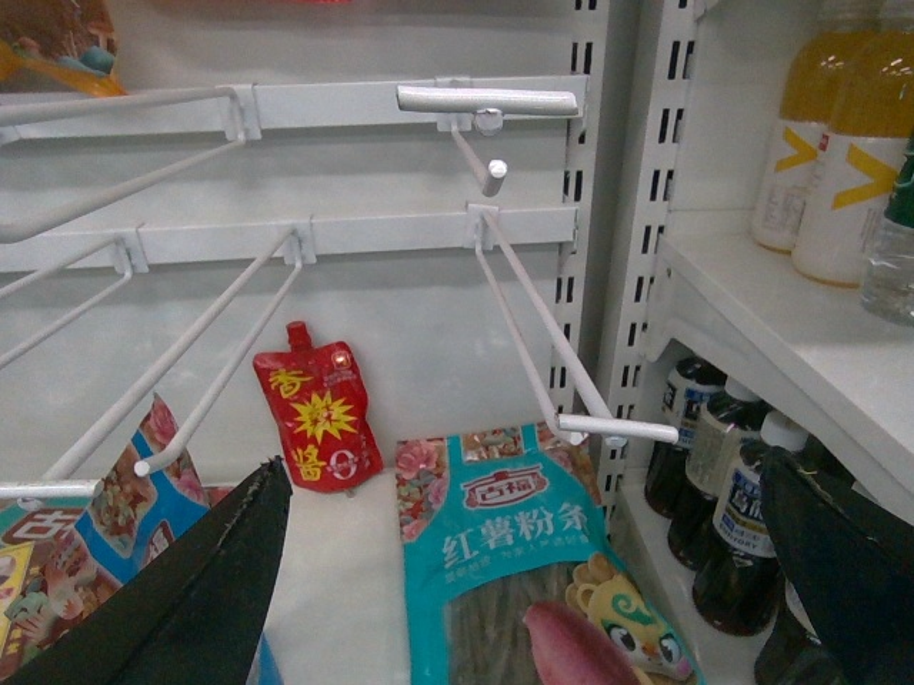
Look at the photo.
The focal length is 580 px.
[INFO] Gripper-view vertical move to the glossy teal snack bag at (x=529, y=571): Down
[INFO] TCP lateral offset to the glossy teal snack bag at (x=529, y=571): 3.6 centimetres right
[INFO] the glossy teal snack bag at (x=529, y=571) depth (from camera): 42.9 centimetres
